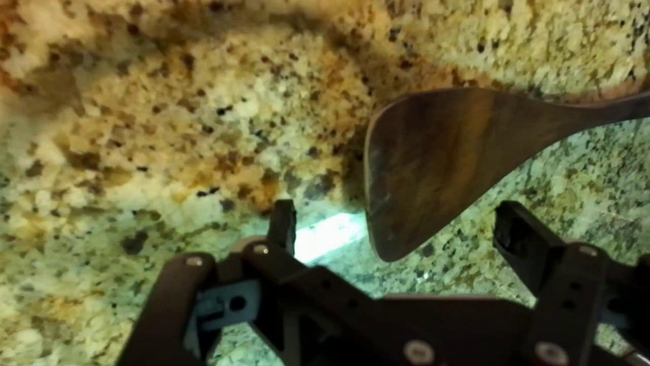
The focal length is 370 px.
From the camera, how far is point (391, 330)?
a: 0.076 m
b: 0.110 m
a
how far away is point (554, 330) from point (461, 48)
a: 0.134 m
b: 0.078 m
a
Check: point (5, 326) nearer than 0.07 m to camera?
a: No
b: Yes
a
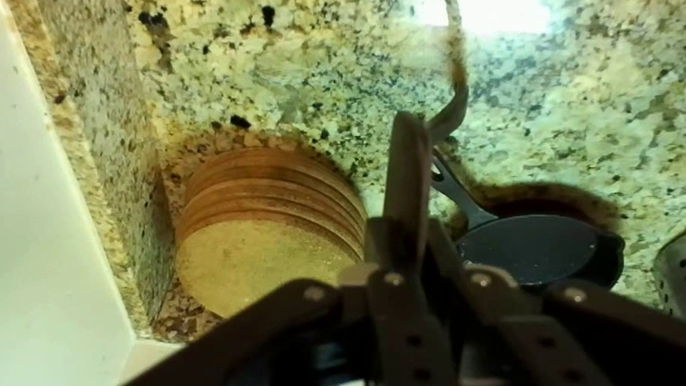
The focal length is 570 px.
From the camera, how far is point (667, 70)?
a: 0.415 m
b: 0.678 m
a
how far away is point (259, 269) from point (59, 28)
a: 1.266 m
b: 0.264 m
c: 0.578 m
b
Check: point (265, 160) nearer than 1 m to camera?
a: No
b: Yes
b
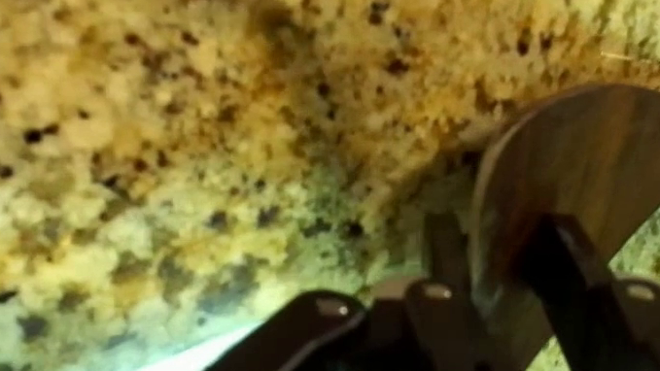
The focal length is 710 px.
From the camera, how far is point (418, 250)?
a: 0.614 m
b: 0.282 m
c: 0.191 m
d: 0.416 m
c
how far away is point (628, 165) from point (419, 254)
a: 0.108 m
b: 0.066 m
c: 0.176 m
b
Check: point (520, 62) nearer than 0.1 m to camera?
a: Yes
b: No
b
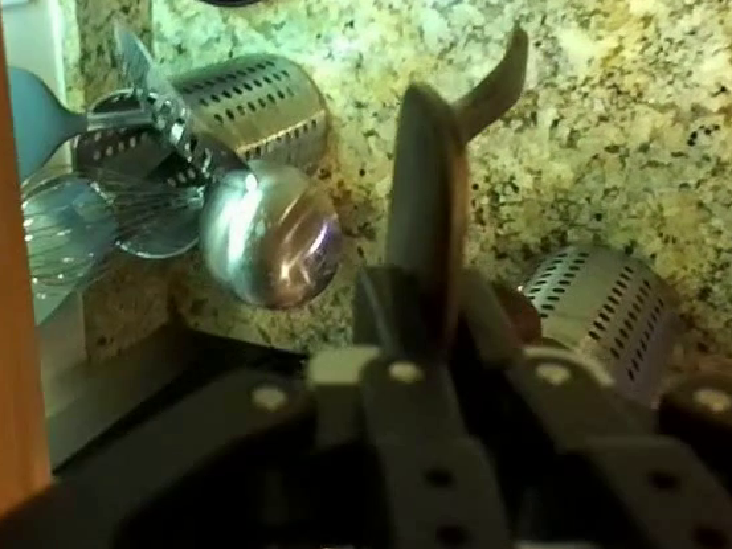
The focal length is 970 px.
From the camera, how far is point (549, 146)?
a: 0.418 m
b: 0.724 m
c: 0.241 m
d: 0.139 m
b
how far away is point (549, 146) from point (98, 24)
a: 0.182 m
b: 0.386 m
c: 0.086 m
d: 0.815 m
b
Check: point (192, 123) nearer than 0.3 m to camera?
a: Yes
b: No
b
